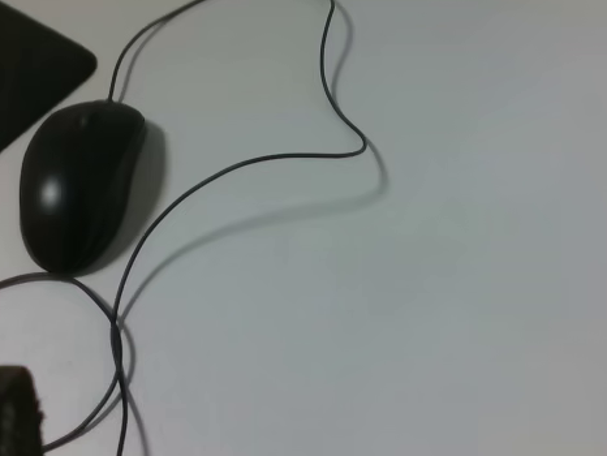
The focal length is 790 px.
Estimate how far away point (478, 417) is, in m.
0.38
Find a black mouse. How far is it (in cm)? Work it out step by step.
Position in the image: (81, 156)
Opposite edges: (20, 170), (127, 198)
Span in pixels = √((127 − 20)² + (198 − 170)²) = 111 px
Physical span ≈ 5.9 cm
Depth = focal length × physical span / span in pixels = 790 × 5.9 / 111 = 42.0 cm
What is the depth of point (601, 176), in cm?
45.2
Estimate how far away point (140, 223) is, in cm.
45.7
